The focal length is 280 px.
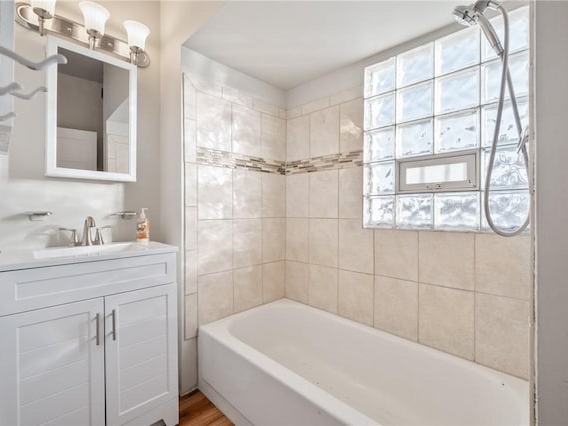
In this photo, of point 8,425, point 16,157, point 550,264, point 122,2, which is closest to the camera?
point 550,264

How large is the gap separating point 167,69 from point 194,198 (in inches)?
34.6

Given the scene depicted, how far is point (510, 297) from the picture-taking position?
4.21ft

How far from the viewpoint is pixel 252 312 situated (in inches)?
81.0

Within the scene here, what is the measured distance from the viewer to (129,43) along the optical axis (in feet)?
5.68

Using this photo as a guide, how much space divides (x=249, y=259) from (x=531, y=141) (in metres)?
1.89

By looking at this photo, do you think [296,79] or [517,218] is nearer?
[517,218]

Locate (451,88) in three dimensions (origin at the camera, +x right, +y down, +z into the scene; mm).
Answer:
(872, -648, 1464)

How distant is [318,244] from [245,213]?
0.59m

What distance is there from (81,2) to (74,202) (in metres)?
1.10

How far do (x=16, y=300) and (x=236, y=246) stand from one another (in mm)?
1165

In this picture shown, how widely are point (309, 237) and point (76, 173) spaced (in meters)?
1.53

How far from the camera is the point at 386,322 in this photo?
1736 mm

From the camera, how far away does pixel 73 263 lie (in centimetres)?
123

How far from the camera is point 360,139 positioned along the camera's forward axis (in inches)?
73.0

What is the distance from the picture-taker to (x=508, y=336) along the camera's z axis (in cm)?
130

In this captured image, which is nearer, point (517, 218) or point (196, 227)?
point (517, 218)

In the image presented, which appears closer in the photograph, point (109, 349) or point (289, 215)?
point (109, 349)

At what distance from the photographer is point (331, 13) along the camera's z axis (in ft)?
4.62

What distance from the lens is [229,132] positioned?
78.1 inches

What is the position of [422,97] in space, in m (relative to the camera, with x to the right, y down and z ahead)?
(0.77, -0.64, 1.56)

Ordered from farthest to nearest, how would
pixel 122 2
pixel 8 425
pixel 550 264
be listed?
pixel 122 2
pixel 8 425
pixel 550 264

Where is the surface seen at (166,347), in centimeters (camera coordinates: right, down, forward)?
(-62, 72, 151)
